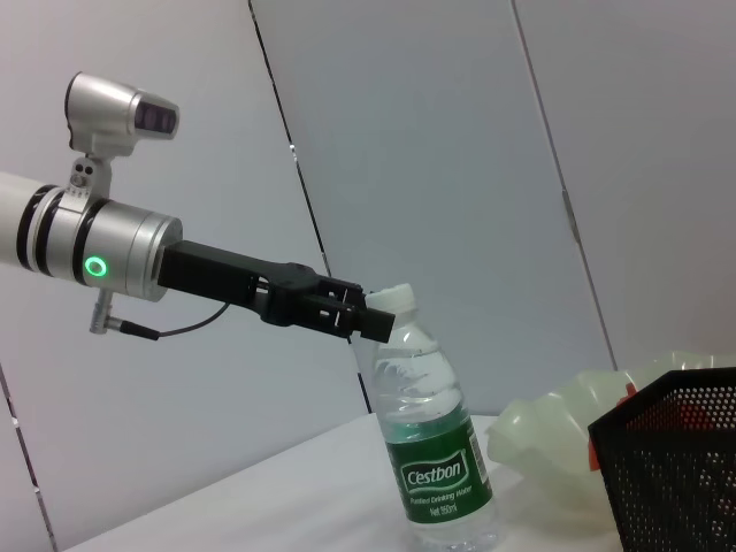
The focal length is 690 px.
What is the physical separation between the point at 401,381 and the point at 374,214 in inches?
16.39

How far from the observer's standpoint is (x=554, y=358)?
0.679 meters

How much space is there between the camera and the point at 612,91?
0.562 metres

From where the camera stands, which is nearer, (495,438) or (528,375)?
(495,438)

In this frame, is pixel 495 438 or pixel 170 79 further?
pixel 170 79

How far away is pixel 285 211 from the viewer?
3.048ft

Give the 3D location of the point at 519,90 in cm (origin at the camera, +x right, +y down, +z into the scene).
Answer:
(13.0, -16.9, 63.3)

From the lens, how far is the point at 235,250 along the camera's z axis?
2.907ft

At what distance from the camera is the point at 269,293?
42.7 cm

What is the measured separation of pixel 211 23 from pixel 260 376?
460 mm

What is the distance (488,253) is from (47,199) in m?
0.428

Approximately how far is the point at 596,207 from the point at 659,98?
105mm

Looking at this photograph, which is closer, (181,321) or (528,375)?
(528,375)

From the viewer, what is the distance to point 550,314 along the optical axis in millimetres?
670

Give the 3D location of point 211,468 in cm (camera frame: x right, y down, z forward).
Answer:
(-19.7, 22.9, 84.0)

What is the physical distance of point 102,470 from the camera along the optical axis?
781mm

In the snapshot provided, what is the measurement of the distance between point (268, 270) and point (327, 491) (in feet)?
1.021

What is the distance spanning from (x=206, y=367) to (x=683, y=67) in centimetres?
60.7

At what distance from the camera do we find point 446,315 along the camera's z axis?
2.580ft

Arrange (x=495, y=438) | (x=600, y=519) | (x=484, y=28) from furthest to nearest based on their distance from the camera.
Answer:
(x=484, y=28), (x=495, y=438), (x=600, y=519)

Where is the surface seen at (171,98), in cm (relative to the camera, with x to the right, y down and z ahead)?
(-25.2, -22.2, 86.8)

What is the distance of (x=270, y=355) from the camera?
0.895 metres

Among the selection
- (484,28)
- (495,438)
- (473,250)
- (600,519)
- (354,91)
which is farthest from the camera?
(354,91)
